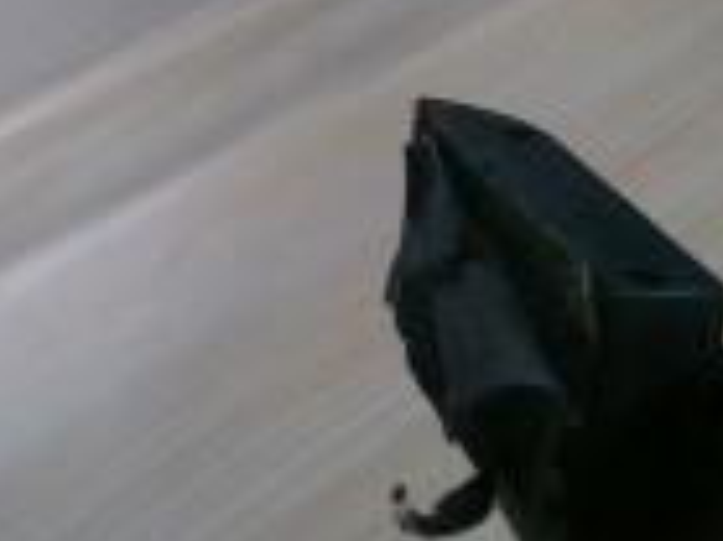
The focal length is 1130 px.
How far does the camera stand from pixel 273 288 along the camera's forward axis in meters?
0.194

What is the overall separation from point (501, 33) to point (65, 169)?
97mm

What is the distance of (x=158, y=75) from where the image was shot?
0.213 m

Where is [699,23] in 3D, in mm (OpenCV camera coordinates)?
(69, -53, 256)

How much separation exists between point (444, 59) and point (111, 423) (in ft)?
0.343

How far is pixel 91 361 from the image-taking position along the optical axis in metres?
0.178

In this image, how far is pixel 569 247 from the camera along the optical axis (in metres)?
0.084

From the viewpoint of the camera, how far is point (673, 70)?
246mm

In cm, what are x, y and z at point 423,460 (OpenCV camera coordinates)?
(0.8, 2.9, 18.4)

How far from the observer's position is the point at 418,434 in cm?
18.6

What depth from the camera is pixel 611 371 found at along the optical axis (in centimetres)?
8.0

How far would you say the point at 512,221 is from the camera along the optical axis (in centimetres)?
9.1

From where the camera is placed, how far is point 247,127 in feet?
0.695

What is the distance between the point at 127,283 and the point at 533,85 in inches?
3.71

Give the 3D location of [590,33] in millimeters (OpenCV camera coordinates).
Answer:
(46, -50, 247)

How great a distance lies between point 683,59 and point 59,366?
5.73 inches
